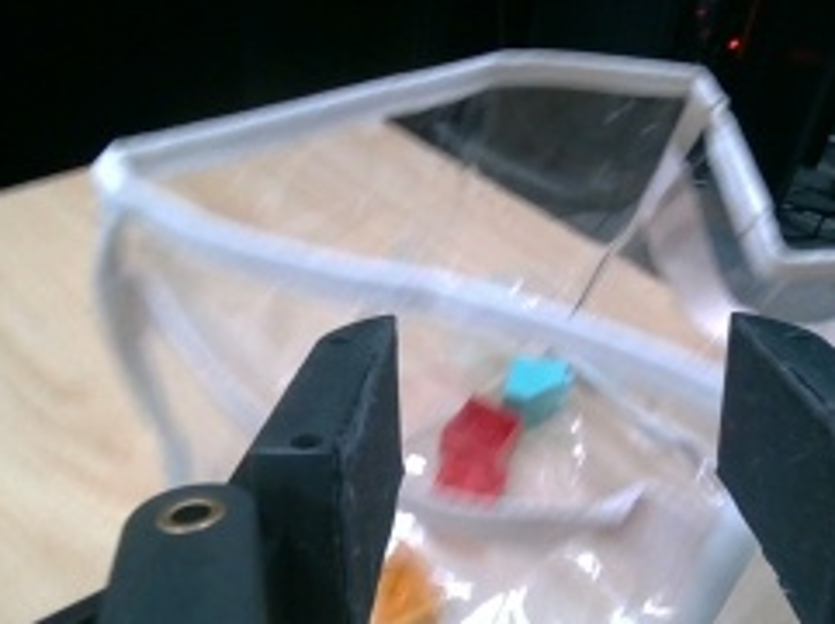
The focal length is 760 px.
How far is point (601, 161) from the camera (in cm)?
31.2
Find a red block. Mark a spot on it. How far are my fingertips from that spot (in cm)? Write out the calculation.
Where the fingertips would meet: pixel (560, 363), depth ≈ 11.2 cm
Red block: pixel (483, 428), depth ≈ 38.3 cm
Ahead = object depth − fingertip depth = 38.3 − 11.2 = 27.1 cm
Right of the fingertips ≈ -1.8 cm
Down from the fingertips ≈ 4.9 cm
Distance = √(ahead² + right² + down²) = √(27.1² + (-1.8)² + 4.9²) = 27.6 cm
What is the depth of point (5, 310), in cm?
43.7
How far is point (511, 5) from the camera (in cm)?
161.5
